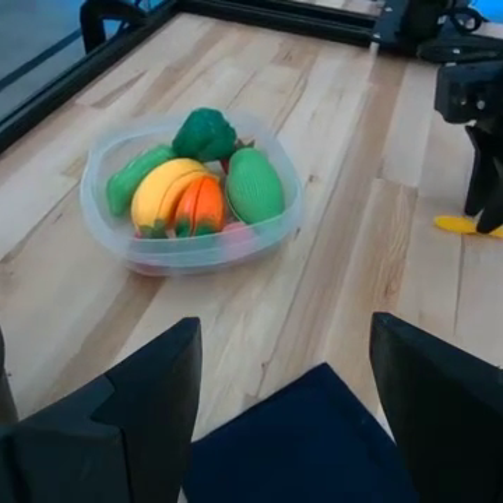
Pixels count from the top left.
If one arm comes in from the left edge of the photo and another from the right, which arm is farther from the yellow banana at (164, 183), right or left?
right
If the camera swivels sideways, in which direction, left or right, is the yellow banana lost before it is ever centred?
right
